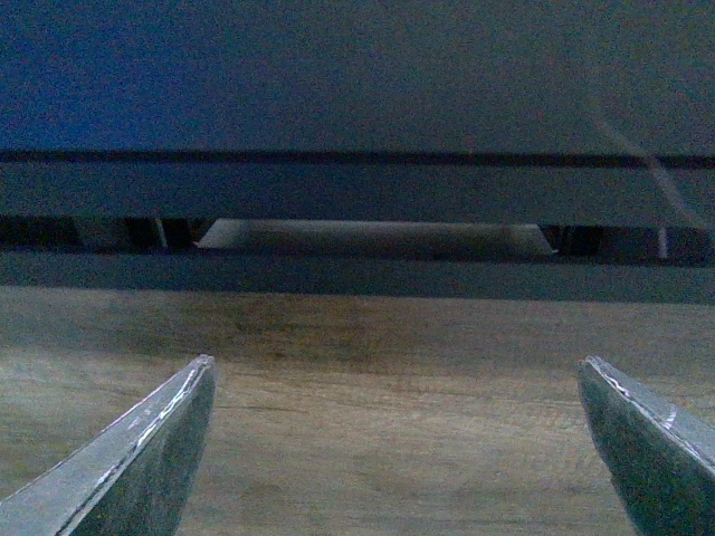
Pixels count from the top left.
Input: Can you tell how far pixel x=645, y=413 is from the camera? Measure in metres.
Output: 0.08 m
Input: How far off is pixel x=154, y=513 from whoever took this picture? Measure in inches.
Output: 3 in
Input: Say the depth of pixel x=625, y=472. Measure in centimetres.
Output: 9 cm
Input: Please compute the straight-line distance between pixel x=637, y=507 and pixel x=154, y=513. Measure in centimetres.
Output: 9 cm
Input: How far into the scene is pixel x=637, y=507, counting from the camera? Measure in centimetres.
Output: 8 cm
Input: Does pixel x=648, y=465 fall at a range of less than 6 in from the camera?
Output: yep
